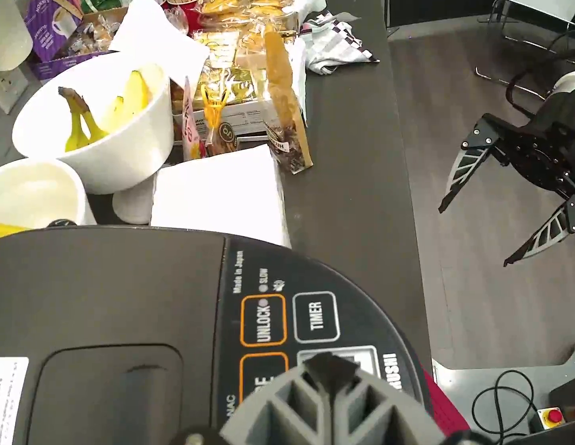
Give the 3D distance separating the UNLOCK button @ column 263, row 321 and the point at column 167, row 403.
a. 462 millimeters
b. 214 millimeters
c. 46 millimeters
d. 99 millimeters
c.
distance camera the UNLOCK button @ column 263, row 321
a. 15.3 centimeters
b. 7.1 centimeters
a.
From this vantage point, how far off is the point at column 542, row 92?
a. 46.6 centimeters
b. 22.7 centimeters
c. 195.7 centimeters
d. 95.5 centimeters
c.
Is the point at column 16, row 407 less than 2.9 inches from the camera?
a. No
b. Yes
a.
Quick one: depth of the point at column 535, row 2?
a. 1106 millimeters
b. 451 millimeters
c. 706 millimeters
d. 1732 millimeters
d.
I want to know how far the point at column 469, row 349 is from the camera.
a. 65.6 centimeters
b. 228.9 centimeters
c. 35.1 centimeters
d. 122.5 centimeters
d.
